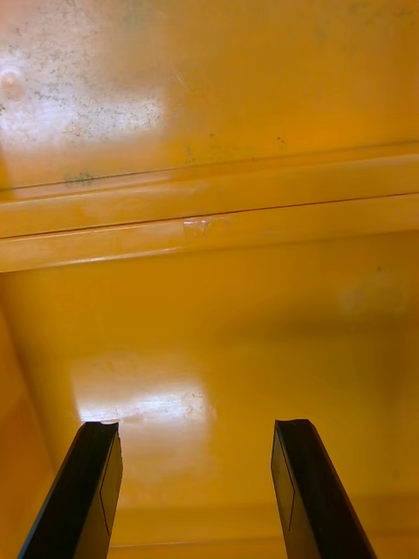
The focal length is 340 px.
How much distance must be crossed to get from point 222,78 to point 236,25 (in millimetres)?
26

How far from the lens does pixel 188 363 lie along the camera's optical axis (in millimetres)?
237

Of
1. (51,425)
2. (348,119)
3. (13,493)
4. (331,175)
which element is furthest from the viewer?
(51,425)

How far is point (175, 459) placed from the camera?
26.3 cm

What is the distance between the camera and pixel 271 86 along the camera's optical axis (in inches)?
7.29

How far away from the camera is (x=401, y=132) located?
0.190 m

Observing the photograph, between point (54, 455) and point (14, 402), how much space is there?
2.48 inches

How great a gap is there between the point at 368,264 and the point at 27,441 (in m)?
0.266

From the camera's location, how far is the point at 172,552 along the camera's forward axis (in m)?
0.288

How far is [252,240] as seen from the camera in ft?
0.478

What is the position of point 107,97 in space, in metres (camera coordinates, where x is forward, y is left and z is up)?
(0.189, 0.052, 0.096)

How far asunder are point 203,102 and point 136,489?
0.288 m

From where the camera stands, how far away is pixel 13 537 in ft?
0.738

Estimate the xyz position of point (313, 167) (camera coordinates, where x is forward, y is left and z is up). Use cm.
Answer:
(13.6, -4.5, 4.1)

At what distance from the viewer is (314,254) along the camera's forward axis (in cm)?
21.2

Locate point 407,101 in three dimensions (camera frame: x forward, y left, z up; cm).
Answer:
(18.5, -11.3, 9.3)

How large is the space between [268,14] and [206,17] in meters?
0.032

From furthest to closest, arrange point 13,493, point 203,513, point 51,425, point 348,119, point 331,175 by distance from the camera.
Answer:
point 203,513, point 51,425, point 13,493, point 348,119, point 331,175

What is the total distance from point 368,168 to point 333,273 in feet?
0.301

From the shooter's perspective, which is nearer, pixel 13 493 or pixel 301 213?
pixel 301 213

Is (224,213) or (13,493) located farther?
(13,493)

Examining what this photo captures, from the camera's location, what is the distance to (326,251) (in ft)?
0.691

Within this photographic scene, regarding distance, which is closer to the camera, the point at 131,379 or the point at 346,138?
the point at 346,138
